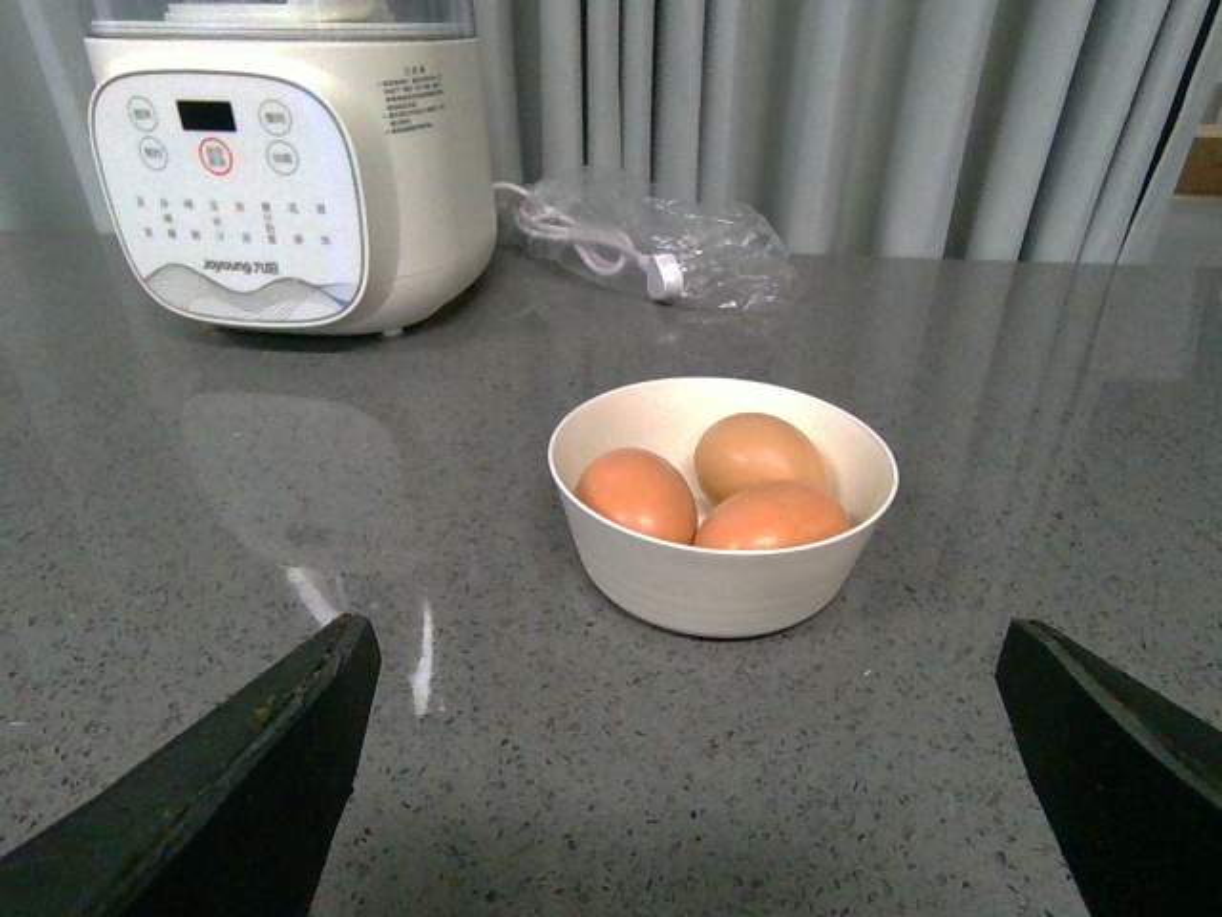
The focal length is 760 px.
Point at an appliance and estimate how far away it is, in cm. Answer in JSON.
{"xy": [291, 148], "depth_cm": 38.7}
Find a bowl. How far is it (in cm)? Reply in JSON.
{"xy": [680, 587], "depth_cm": 23.1}
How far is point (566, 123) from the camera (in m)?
0.633
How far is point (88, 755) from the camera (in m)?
0.212
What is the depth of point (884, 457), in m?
0.261
